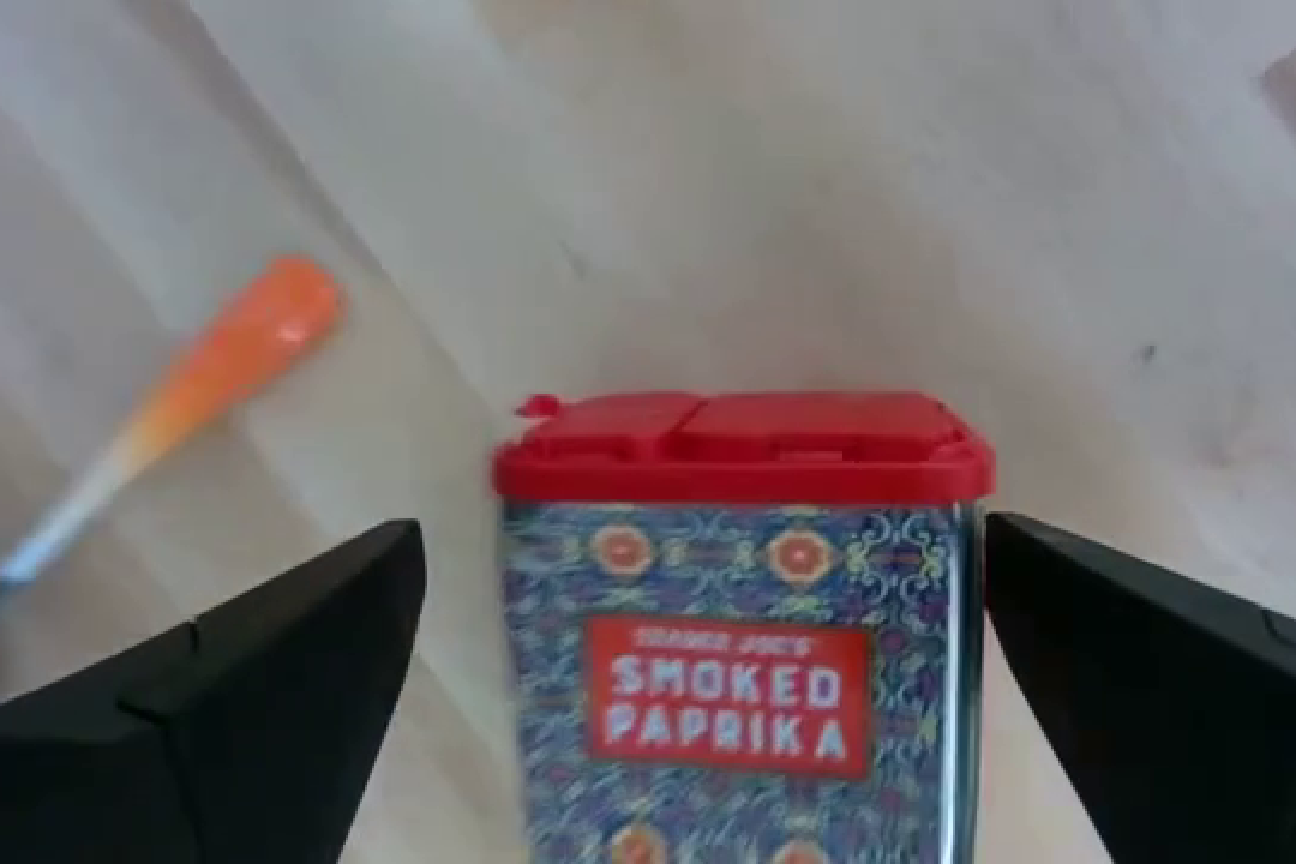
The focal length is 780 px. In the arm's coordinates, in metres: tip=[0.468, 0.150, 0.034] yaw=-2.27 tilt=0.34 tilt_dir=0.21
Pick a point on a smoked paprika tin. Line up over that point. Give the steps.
Smoked paprika tin: at (742, 529)
Where the gripper would land: (720, 559)
Gap right in the picture ~ 0.004 m
Gap up in the picture ~ 0.009 m
Picture right, in the arm's axes = (cos(yaw), sin(yaw)) = (cos(-2.27), sin(-2.27)) = (-0.644, -0.765)
Picture up, in the arm's axes = (-sin(yaw), cos(yaw)) = (0.765, -0.644)
Move = gap right * picture right + gap up * picture up = 0.004 * (-0.644, -0.765) + 0.009 * (0.765, -0.644) = (0.004, -0.009) m
Goal = tip + move = (0.468, 0.150) + (0.004, -0.009) = (0.472, 0.141) m
Distance to move = sqrt(0.004**2 + (-0.009)**2) = 0.010 m
Lined up already (within 0.02 m)? 0.010 < 0.02, so yes
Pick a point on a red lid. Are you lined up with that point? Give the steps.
Red lid: at (759, 447)
Where the gripper would land: (720, 559)
Gap right in the picture ~ 0.006 m
Gap up in the picture ~ 0.018 m
Picture right, in the arm's axes = (cos(yaw), sin(yaw)) = (cos(-2.27), sin(-2.27)) = (-0.644, -0.765)
Picture up, in the arm's axes = (-sin(yaw), cos(yaw)) = (0.765, -0.644)
Move = gap right * picture right + gap up * picture up = 0.006 * (-0.644, -0.765) + 0.018 * (0.765, -0.644) = (0.010, -0.016) m
Goal = tip + move = (0.468, 0.150) + (0.010, -0.016) = (0.478, 0.134) m
Distance to move = sqrt(0.010**2 + (-0.016)**2) = 0.019 m
Lined up (within 0.02 m)? 0.019 < 0.02, so yes
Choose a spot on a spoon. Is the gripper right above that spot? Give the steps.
Spoon: at (279, 315)
Where the gripper would land: (720, 559)
Gap right in the picture ~ -0.090 m
Gap up in the picture ~ 0.033 m
Picture right, in the arm's axes = (cos(yaw), sin(yaw)) = (cos(-2.27), sin(-2.27)) = (-0.644, -0.765)
Picture up, in the arm's axes = (-sin(yaw), cos(yaw)) = (0.765, -0.644)
Move = gap right * picture right + gap up * picture up = -0.090 * (-0.644, -0.765) + 0.033 * (0.765, -0.644) = (0.083, 0.048) m
Goal = tip + move = (0.468, 0.150) + (0.083, 0.048) = (0.551, 0.198) m
Distance to move = sqrt(0.083**2 + 0.048**2) = 0.096 m
Lined up (within 0.02 m)? 0.096 >= 0.02, so no
